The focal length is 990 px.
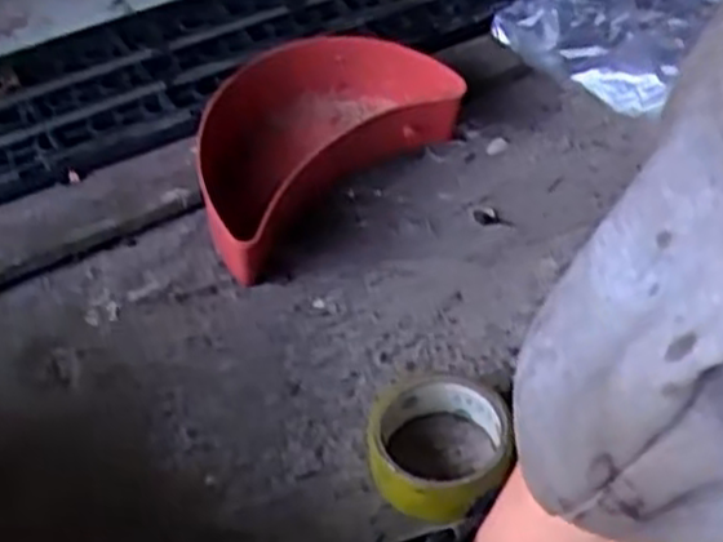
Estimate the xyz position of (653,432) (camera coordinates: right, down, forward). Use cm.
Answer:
(10.5, 5.8, 35.2)

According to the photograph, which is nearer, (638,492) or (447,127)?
(638,492)

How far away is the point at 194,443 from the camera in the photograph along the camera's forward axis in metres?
0.711

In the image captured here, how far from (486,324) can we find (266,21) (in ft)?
1.203

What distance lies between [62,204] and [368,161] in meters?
0.257

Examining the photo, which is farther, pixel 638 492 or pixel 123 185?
pixel 123 185

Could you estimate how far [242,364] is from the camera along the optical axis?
29.74 inches

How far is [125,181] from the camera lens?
83.9 centimetres

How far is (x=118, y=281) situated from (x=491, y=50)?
0.408 m

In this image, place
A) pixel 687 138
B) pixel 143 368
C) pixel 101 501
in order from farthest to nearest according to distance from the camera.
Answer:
pixel 143 368 > pixel 101 501 > pixel 687 138

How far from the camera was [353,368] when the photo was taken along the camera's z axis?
2.477ft

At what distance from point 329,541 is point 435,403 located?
0.123 m

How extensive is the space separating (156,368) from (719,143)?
0.515 metres

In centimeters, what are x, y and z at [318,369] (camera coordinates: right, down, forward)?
(-3.3, 7.5, 75.3)

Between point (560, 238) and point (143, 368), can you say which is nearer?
point (143, 368)

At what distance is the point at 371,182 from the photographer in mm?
860

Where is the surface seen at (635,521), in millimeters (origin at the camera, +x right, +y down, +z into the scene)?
(104, 95, 373)

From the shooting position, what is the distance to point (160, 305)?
2.605 ft

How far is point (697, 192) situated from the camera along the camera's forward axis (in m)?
0.338

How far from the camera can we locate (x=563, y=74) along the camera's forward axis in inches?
36.39

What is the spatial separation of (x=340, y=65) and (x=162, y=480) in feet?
1.256

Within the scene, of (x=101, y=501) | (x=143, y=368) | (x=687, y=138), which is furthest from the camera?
(x=143, y=368)

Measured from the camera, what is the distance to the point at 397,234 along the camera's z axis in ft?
2.747
